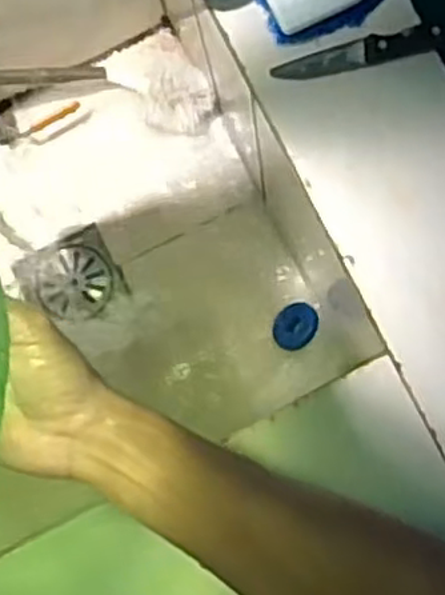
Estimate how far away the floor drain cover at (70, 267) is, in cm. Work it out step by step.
Edge pixels: (24, 298), (113, 259)
Physical size ≈ 11.4 cm
Apparent size = √((113 − 24)² + (298 − 259)²) = 97 px
Focal length ≈ 830 px
Distance = focal length × physical size / apparent size = 830 × 11.4 / 97 = 97.5 cm
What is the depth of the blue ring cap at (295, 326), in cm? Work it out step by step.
Edge pixels: (295, 302), (295, 352)
Physical size ≈ 5.7 cm
Apparent size = 352 − 302 = 50 px
Distance = focal length × physical size / apparent size = 830 × 5.7 / 50 = 94.6 cm
